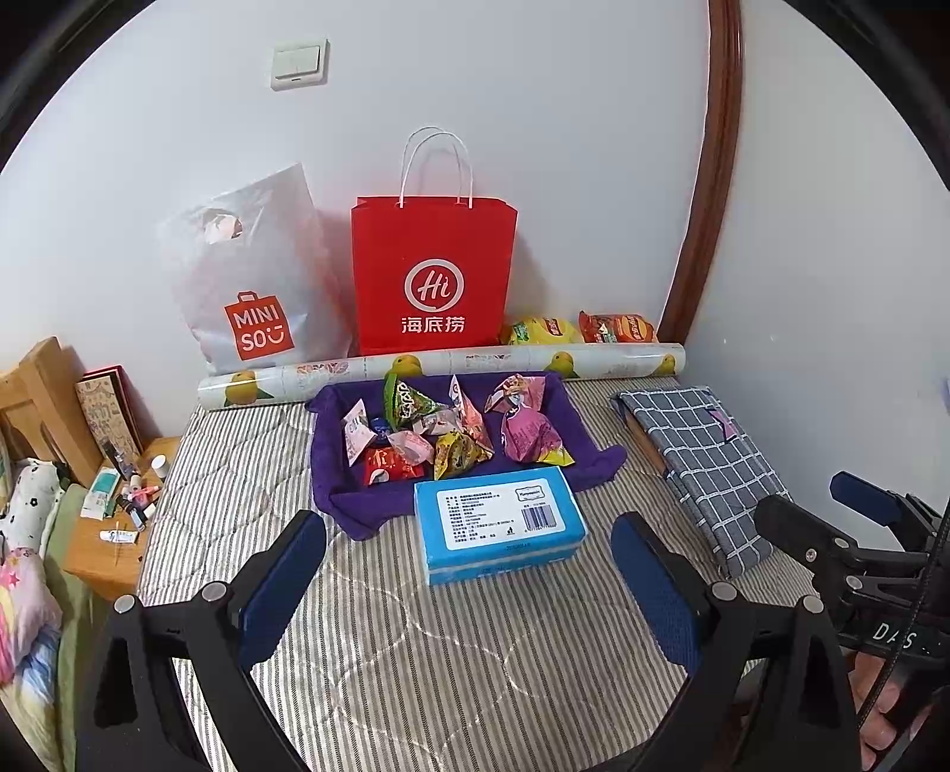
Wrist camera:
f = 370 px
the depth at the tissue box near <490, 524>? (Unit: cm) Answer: Approximately 32.3 centimeters.
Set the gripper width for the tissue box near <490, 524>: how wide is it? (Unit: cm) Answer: Approximately 9.7 centimeters.
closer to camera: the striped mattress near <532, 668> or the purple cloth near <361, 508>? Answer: The striped mattress.
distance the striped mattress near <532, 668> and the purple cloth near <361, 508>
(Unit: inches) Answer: Approximately 9.1 inches.
